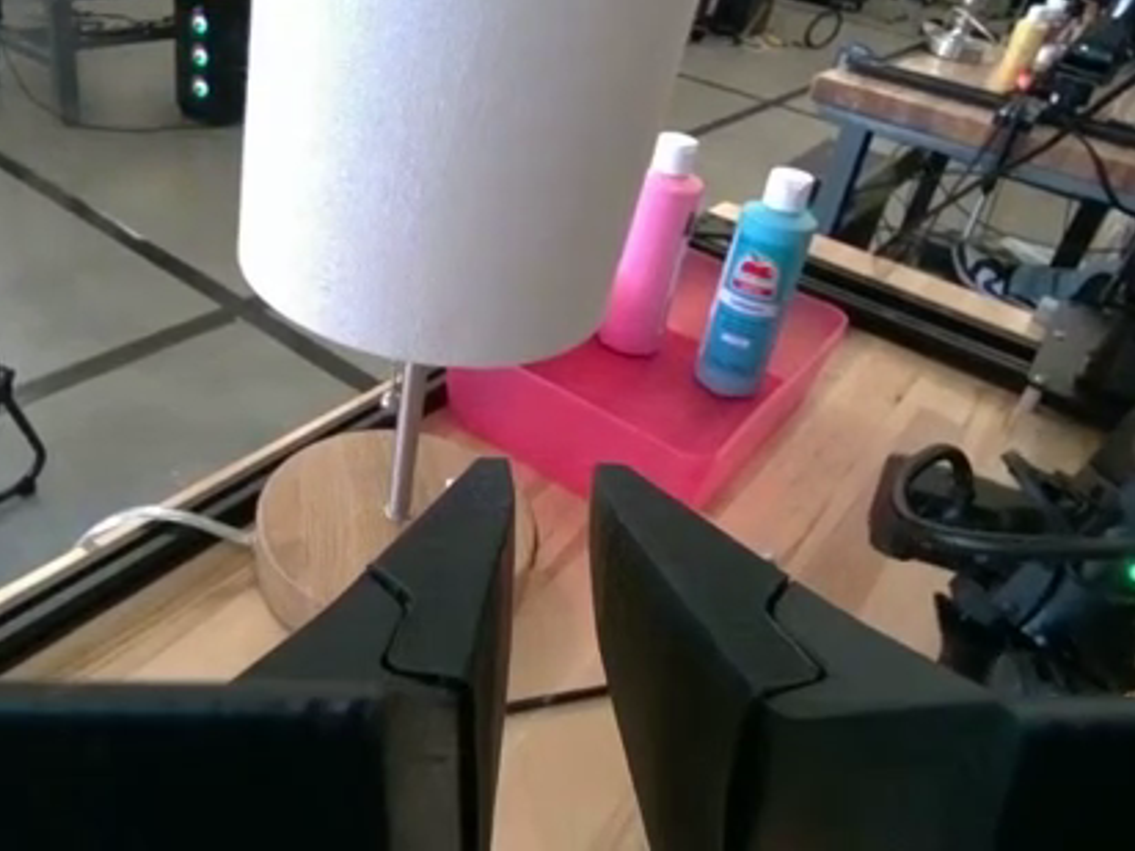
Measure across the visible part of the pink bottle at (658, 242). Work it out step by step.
Actual size ~ 16.3 cm
Edges: (626, 350), (690, 137)
Size in the image = sqrt((690 - 626)**2 + (350 - 137)**2) = 222 px
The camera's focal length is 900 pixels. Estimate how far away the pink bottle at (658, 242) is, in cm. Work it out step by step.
Distance = focal length * actual size / size in the image = 900 * 16.3 / 222 = 66.1 cm
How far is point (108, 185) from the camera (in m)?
3.09
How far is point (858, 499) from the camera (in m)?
0.57
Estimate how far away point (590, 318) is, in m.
0.35
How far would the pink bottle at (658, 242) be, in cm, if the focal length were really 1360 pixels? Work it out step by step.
Distance = focal length * actual size / size in the image = 1360 * 16.3 / 222 = 99.9 cm
